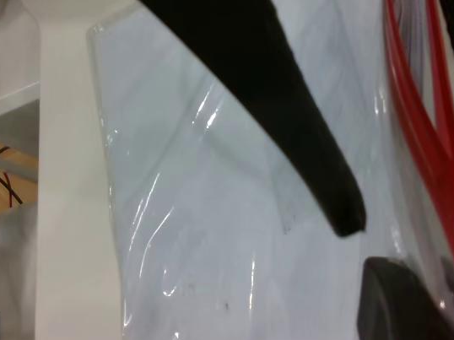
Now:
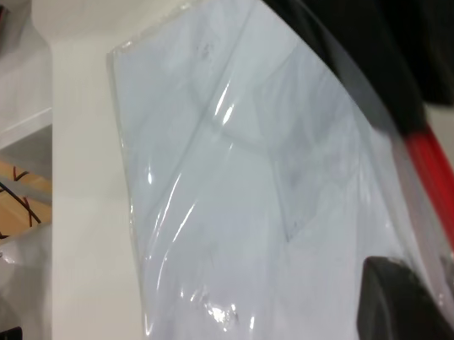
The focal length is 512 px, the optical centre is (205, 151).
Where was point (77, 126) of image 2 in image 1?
[66, 116]
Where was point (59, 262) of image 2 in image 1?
[43, 262]
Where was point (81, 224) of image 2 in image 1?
[68, 223]
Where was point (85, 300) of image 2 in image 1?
[70, 306]
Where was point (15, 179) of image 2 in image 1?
out of view
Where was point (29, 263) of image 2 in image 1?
[8, 245]
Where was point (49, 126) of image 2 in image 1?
[33, 103]
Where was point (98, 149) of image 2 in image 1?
[88, 143]
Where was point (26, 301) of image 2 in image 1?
[4, 284]
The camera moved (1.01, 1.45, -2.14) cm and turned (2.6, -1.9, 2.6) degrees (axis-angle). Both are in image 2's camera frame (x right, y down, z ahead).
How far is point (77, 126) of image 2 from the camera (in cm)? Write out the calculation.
In image 1: (66, 116)
Lens distortion: small
With the camera's turn undone = (66, 116) rotated by (-2.6, 1.9, -2.6) degrees = (83, 145)
Disparity in y = 145 − 126 = 19 px
Pixels from centre = 145 − 151 = -6 px
Depth = (focal length × move down − pixels from centre × move ahead) ÷ disparity = (512 × 1.45 − (-6) × (-2.14)) ÷ 19 = (742.4 − 12.84) ÷ 19 = 729.56 ÷ 19 = 38.4 cm
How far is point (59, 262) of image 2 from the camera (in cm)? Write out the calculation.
In image 1: (43, 262)
Lens distortion: small
With the camera's turn undone = (43, 262) rotated by (-2.6, 1.9, -2.6) degrees = (65, 292)
Disparity in y = 292 − 262 = 30 px
Pixels from centre = 292 − 151 = 141 px
Depth = (focal length × move down − pixels from centre × move ahead) ÷ disparity = (512 × 1.45 − 141 × (-2.14)) ÷ 30 = (742.4 − (-301.74)) ÷ 30 = 1044.14 ÷ 30 = 34.8 cm
